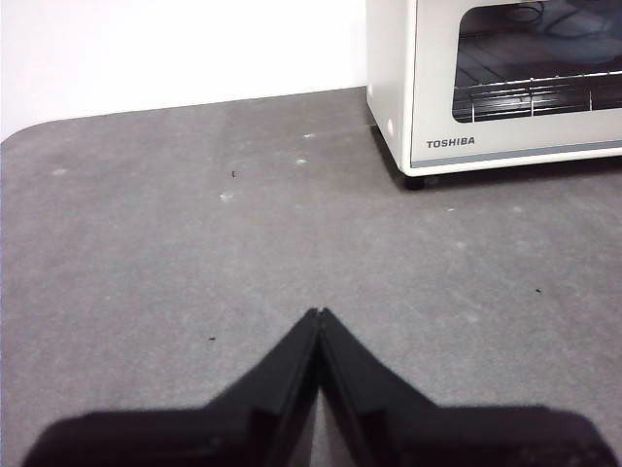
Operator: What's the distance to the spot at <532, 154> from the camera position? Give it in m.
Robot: 0.396 m.
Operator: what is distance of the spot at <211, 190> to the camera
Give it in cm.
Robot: 45.4 cm.
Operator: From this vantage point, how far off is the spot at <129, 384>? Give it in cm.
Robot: 26.0 cm.
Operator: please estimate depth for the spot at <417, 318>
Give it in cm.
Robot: 28.7 cm.
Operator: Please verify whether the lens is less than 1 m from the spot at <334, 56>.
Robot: Yes.
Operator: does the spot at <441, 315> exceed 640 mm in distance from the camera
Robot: No.
